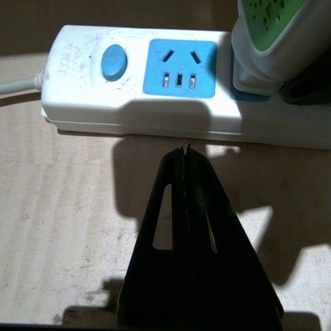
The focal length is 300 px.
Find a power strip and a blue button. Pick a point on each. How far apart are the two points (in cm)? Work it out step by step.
Power strip: pixel (138, 110), depth ≈ 14.1 cm
Blue button: pixel (113, 63), depth ≈ 14.0 cm
Offset across the image ≈ 2.5 cm
Depth offset = 14.1 - 14.0 = 0.1 cm
Total distance = √(offset across the image² + depth offset²) = √(2.5² + 0.1²) = 2.5 cm
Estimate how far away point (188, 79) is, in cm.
13.8
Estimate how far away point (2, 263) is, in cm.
14.5
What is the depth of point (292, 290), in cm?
13.2
